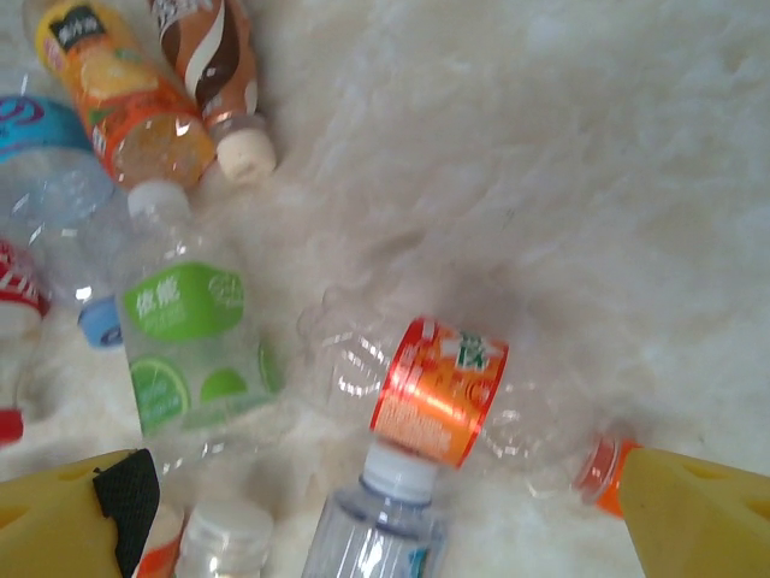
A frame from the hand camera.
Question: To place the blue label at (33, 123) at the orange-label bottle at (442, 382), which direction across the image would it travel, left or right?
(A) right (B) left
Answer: A

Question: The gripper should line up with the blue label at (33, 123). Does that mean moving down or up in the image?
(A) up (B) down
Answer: A

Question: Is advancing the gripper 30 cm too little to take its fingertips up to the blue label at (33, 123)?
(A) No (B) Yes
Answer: A

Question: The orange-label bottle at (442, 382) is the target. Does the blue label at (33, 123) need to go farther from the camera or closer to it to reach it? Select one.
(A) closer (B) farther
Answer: A

